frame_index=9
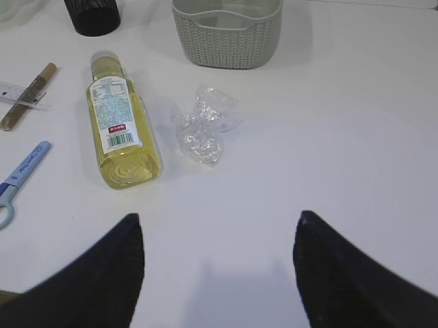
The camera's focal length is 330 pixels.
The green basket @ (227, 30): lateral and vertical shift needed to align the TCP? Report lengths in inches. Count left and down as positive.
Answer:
[-0.8, -1.3]
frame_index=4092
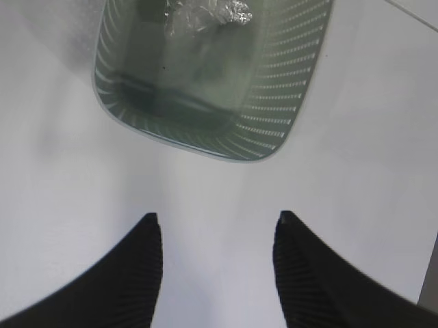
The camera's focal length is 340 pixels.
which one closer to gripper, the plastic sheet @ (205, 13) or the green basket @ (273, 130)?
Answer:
green basket
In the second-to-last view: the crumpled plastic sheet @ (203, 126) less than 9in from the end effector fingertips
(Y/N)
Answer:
N
